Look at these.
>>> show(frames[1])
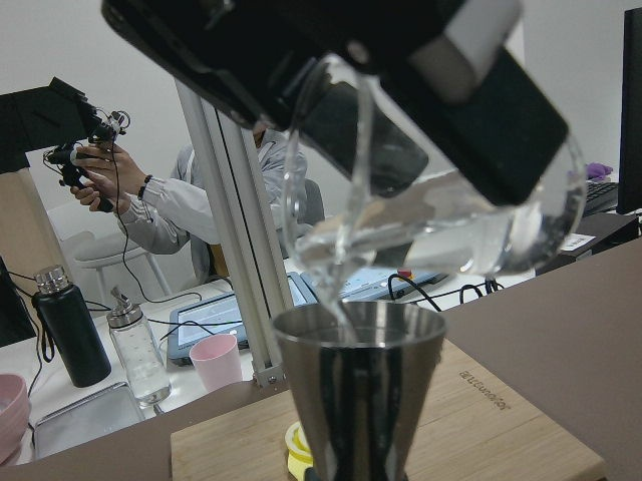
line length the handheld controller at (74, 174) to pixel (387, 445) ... 1024 mm
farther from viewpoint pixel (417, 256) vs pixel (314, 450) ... Pixel (314, 450)
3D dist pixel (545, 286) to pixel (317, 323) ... 525 mm
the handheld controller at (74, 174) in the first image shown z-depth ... 1029 mm
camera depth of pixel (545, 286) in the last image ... 662 mm
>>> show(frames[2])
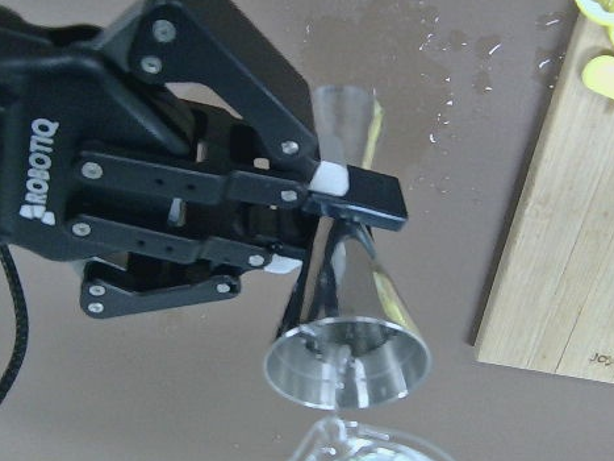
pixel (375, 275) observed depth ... 179 mm
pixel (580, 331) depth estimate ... 460 mm
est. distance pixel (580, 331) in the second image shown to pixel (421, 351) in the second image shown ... 340 mm
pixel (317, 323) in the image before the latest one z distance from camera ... 247 mm
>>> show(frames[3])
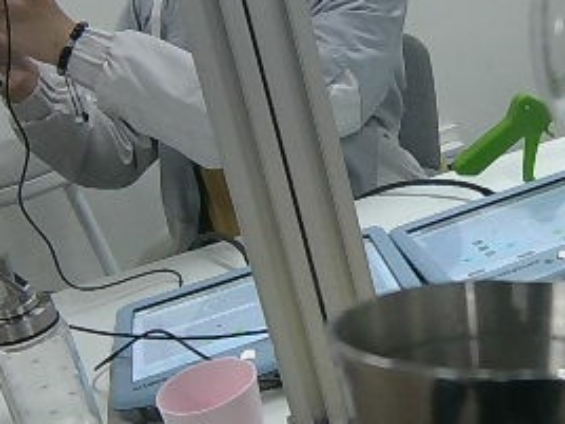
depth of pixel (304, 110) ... 513 mm
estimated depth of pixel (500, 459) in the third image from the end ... 380 mm
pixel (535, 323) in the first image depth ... 582 mm
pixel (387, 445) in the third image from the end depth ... 219 mm
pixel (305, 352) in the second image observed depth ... 186 mm
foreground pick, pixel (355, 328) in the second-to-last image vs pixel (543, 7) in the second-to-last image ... Pixel (355, 328) in the second-to-last image
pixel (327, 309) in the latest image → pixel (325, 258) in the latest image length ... 30 mm
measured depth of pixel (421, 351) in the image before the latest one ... 173 mm
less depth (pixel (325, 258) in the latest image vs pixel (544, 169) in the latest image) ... Pixel (325, 258) in the latest image
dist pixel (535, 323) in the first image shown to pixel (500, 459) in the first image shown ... 247 mm
